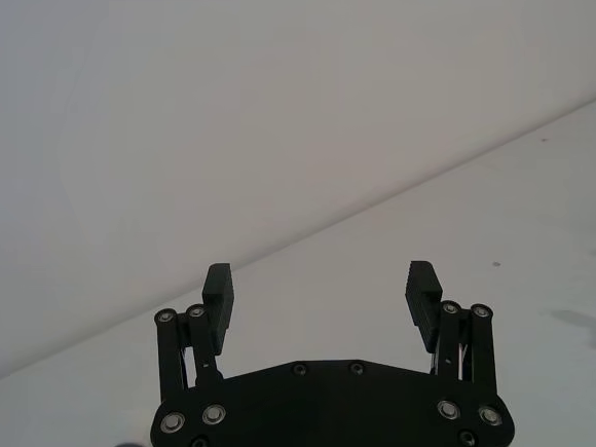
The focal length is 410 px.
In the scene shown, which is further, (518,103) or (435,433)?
(518,103)

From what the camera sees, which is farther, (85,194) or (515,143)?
(515,143)

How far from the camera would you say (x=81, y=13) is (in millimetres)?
276

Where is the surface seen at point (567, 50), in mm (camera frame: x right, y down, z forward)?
(340, -217, 502)

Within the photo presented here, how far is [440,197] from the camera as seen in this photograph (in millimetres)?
435

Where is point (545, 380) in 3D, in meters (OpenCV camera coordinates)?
(0.148, 0.094, 0.235)

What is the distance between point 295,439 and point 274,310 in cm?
25.8

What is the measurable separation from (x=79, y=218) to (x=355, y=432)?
0.321 m

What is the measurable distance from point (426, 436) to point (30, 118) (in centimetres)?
32.5

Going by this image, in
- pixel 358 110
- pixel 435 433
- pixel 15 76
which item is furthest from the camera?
pixel 358 110

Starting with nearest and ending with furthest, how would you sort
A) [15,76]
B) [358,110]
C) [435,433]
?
[435,433], [15,76], [358,110]

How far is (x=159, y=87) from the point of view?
31.5 cm

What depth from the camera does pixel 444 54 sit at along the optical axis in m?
0.422

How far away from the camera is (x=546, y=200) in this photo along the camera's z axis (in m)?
0.394

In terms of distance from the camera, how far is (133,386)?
33.1cm

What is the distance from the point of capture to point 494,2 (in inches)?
16.77

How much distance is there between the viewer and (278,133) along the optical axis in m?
0.369

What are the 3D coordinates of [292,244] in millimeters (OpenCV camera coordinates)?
(-6, 22, 433)

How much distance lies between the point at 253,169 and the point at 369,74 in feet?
0.468

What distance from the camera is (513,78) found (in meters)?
0.485

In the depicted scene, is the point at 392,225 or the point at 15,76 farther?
the point at 392,225

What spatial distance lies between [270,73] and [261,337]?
8.57 inches

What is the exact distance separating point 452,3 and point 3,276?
482mm
